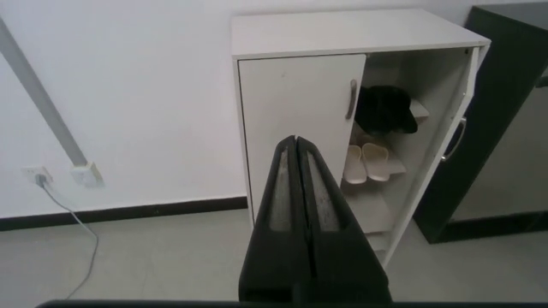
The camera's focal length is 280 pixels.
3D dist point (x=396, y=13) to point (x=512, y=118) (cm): 45
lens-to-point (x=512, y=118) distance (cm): 78
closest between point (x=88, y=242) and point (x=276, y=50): point (x=276, y=50)
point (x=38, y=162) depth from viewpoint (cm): 108
